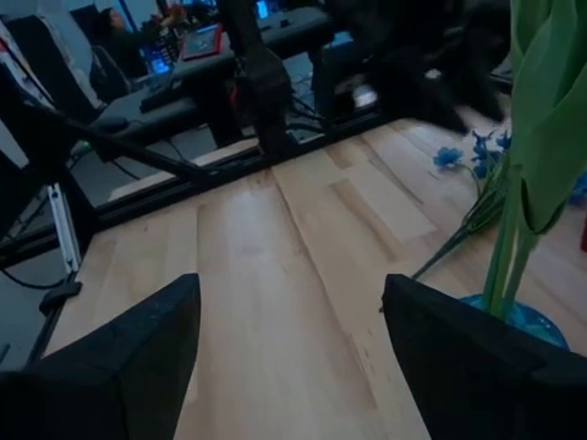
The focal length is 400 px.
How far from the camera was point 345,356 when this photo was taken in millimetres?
331

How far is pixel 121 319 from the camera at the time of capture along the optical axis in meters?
0.073

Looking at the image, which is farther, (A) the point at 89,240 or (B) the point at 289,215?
(A) the point at 89,240

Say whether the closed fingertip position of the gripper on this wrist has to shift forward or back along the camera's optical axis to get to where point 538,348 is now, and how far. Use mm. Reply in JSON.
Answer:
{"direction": "back", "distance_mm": 41}

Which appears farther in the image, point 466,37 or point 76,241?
point 76,241

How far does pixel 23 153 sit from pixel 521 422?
0.694 meters

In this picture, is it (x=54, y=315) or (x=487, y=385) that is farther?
(x=54, y=315)

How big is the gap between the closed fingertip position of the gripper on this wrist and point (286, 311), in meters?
0.289

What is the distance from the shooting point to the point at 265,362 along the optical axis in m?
0.347

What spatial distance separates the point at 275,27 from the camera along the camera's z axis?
3.351 ft

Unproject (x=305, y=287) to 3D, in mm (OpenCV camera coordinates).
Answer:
(11, 70, 411)

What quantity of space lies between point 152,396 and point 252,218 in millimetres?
487

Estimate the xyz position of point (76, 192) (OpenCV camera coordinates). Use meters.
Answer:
(-0.360, -0.046, 0.628)

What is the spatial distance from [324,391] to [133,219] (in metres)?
0.483

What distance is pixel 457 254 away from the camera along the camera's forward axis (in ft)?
1.284

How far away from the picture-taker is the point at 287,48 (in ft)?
3.135

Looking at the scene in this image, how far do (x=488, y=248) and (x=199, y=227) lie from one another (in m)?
0.371

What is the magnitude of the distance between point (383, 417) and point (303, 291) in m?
0.150

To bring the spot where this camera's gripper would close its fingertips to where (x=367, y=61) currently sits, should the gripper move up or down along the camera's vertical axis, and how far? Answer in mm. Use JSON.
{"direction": "up", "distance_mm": 142}

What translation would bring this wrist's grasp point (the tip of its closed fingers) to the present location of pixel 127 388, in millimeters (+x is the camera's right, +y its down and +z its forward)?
(-27, 7, -50)

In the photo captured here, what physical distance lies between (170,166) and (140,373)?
24.37 inches

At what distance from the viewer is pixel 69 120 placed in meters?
0.584

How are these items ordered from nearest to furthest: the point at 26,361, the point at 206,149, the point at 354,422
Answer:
the point at 354,422 < the point at 26,361 < the point at 206,149

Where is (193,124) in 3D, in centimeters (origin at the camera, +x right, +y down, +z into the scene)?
(-25.6, -24.5, 99.7)

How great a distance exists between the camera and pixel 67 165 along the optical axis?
0.614 m

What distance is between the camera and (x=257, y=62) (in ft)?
1.986

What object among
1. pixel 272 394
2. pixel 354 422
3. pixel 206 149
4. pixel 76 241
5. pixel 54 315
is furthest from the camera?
pixel 206 149
